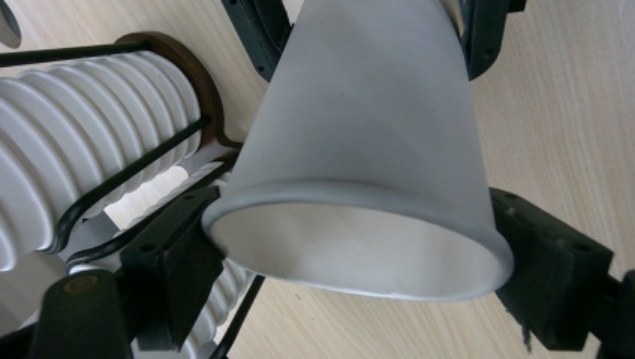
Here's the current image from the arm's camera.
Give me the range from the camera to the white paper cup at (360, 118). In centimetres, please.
6.1cm.
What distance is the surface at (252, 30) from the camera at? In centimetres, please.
11.1cm.
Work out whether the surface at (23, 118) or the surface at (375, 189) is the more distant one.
The surface at (23, 118).
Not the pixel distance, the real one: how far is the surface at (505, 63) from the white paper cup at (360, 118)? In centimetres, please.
14.8cm.
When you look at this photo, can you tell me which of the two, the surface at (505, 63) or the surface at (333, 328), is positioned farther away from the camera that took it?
The surface at (333, 328).
